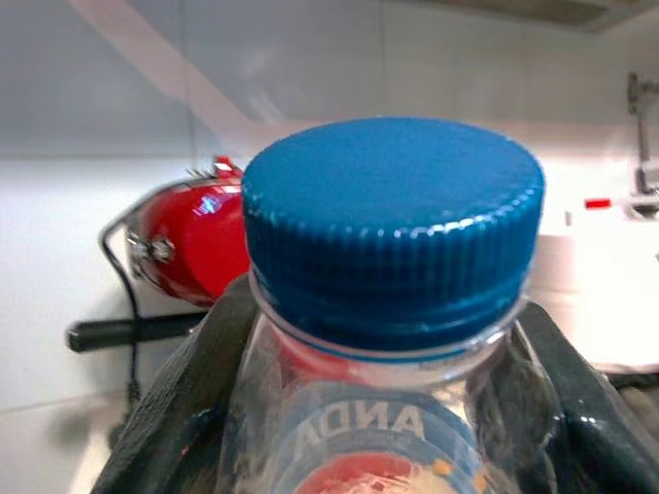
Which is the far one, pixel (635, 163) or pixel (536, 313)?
pixel (635, 163)
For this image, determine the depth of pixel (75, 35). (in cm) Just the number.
48.0
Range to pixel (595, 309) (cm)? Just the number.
49.0
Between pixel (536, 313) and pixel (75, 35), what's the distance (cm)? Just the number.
58.1
